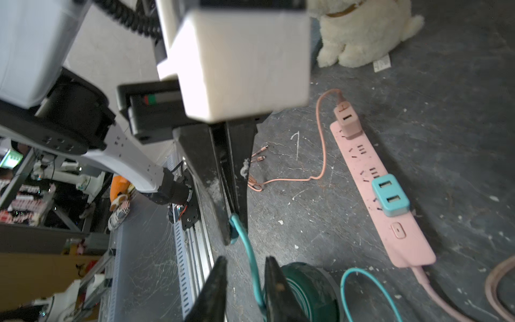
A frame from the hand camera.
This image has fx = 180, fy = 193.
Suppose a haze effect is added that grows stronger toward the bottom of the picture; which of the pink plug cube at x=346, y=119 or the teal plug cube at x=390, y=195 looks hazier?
The teal plug cube.
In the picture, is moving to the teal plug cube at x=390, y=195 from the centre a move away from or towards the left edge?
Away from.
